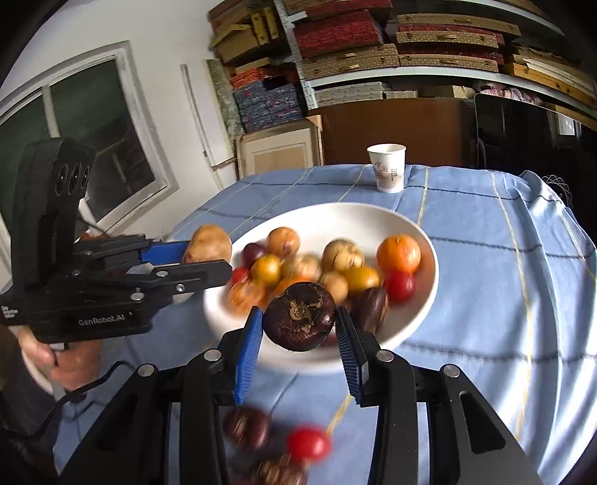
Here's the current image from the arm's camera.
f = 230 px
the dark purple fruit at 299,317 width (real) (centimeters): 4
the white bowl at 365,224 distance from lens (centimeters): 31
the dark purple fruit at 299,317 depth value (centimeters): 11
